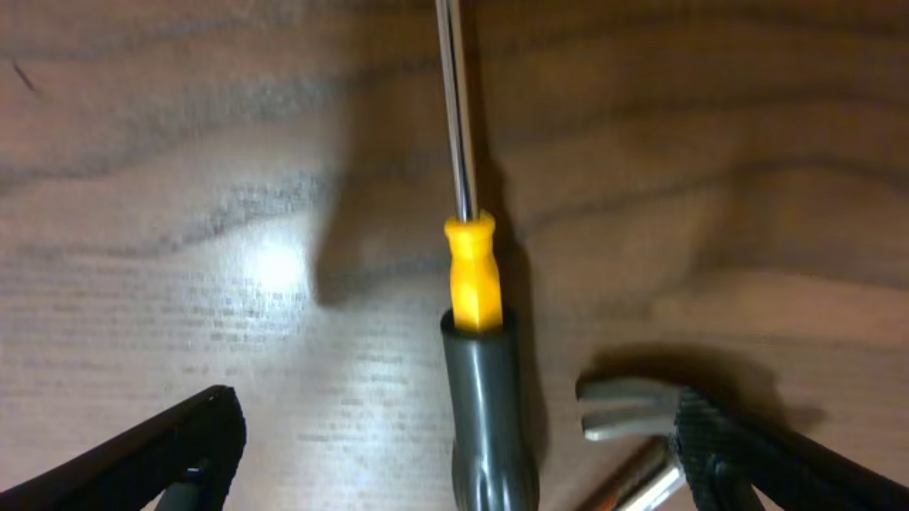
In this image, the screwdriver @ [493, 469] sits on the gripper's right.
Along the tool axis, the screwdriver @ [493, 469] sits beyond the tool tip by 1.0 centimeters.
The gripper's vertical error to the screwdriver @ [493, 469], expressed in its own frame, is 2.6 centimeters down.
